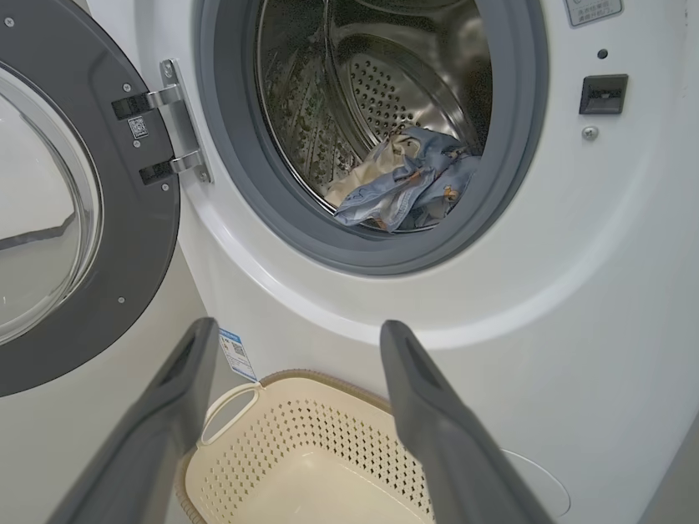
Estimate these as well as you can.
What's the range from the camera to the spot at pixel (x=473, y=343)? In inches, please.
Approximately 14.3 in.

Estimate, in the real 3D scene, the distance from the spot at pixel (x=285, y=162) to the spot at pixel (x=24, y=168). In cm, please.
Approximately 27.1 cm.

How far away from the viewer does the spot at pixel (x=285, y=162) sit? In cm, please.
Approximately 48.8 cm.

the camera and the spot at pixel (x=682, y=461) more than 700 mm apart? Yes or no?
No.

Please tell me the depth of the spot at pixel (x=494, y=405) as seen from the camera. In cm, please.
Approximately 38.3 cm.

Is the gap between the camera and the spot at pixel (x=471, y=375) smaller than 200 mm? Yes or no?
No.

